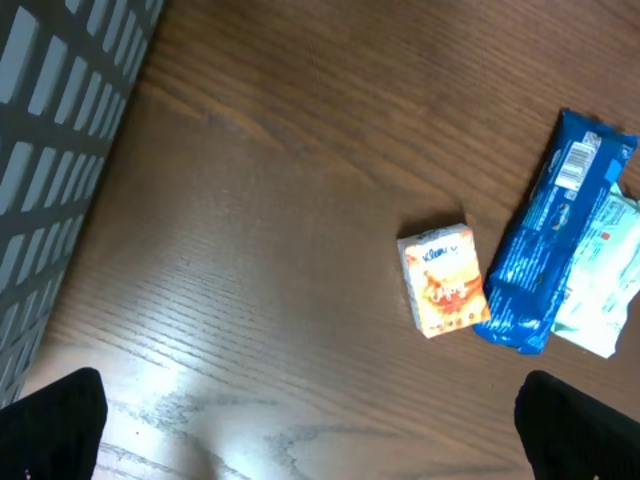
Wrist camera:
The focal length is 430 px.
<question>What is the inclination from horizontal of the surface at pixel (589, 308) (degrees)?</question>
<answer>22</answer>
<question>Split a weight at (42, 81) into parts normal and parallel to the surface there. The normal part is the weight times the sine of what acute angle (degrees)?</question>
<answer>7</answer>
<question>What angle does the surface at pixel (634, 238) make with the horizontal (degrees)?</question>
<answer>14</answer>
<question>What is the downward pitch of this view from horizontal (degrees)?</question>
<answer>79</answer>
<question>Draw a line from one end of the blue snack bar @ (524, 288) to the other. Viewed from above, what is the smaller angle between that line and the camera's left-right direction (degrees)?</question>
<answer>68</answer>
